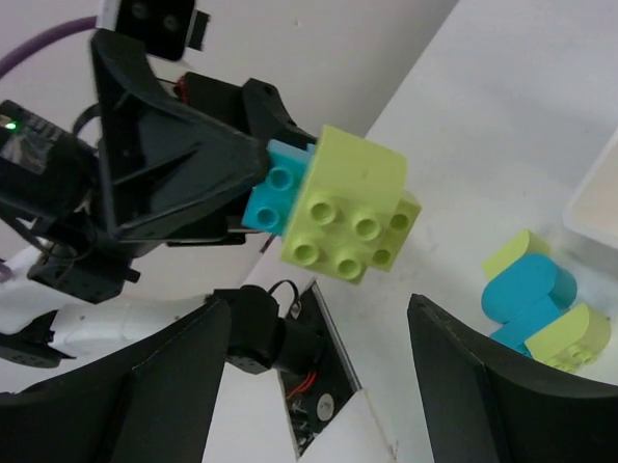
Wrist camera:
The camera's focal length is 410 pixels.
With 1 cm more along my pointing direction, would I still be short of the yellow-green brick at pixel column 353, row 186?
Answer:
Yes.
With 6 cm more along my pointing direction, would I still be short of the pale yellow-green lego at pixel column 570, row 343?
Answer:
No.
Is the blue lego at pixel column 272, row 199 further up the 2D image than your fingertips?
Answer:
Yes.
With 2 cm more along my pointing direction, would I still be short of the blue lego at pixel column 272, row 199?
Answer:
Yes.
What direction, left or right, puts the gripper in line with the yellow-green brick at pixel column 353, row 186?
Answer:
right
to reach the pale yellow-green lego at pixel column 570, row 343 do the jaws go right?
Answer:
Yes.
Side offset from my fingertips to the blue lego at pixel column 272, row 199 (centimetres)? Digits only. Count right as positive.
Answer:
-1.7
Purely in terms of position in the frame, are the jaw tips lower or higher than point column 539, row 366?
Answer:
Higher.
